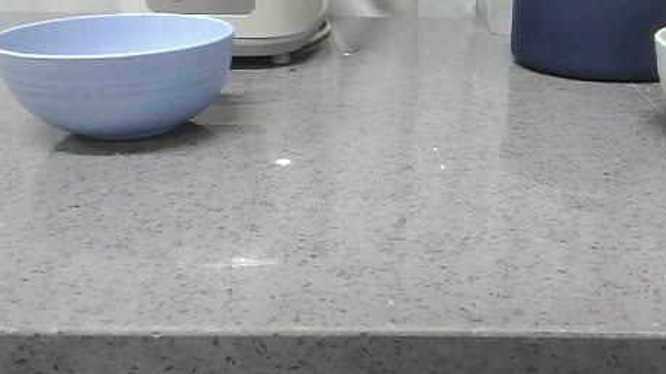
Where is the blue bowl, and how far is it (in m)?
(108, 77), 0.371 m
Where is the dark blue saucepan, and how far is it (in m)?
(576, 22), 0.533 m
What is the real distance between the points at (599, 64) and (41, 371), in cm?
42.6
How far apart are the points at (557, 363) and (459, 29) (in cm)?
64.4
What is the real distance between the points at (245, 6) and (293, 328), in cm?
38.5
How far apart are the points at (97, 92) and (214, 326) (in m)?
0.19
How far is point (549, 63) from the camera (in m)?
0.56
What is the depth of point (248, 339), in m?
0.24
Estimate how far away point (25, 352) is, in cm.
24.7
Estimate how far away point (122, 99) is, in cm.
38.0
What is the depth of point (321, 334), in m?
0.24
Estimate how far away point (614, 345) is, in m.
0.24
